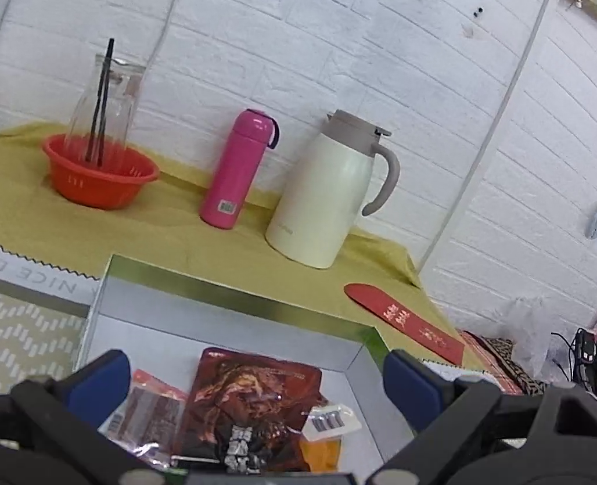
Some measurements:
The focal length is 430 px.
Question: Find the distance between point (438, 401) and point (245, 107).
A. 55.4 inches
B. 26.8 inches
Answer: B.

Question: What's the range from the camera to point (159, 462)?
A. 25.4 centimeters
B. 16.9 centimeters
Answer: A.

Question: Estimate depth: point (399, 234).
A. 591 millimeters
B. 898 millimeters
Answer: B.

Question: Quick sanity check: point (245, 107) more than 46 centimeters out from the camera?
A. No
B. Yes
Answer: B.

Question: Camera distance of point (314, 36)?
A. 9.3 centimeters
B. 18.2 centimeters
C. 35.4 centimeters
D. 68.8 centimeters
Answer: D.

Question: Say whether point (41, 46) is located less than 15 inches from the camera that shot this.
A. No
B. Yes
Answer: A.

